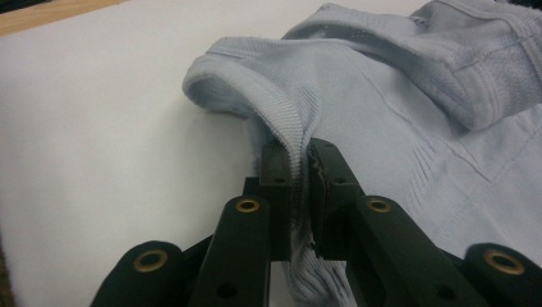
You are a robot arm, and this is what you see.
Question: Depth to point column 316, row 129, please. A rough figure will do.
Answer: Around 136 mm

Question: Can you estimate how far point column 77, row 86 is from point column 316, row 129? A rough figure will do.
Answer: Around 228 mm

Question: From the camera, how far is point column 102, row 165? A rough figure will do.
Answer: Around 198 mm

Question: Give me the direct distance from point column 102, row 165 to point column 240, row 122. A rough figure will do.
Answer: Around 106 mm

Question: I'm trying to figure out if point column 77, row 86 or point column 257, row 81 is closer to the camera. Which?
Answer: Point column 257, row 81

